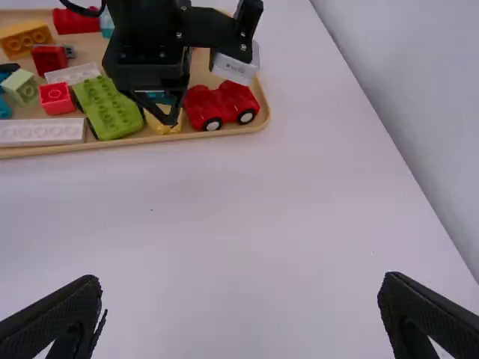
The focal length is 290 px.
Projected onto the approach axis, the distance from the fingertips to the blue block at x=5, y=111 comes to 10.6 inches.
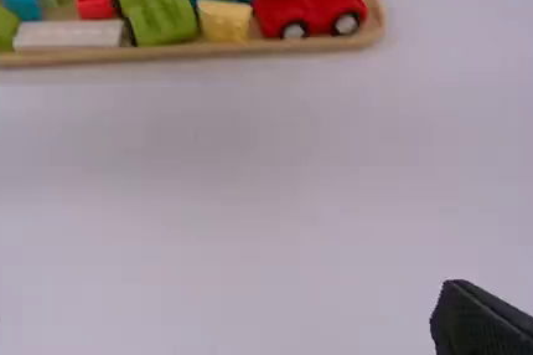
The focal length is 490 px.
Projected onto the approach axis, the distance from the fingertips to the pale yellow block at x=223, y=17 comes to 13.6 inches.
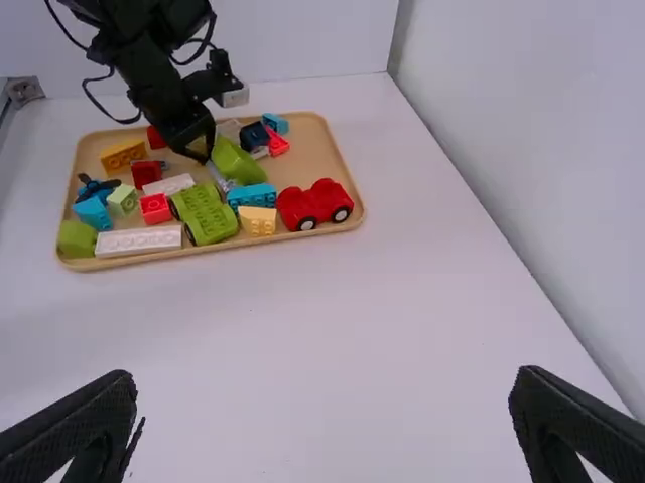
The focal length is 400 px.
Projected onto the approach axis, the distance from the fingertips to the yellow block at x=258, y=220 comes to 14.7 inches.
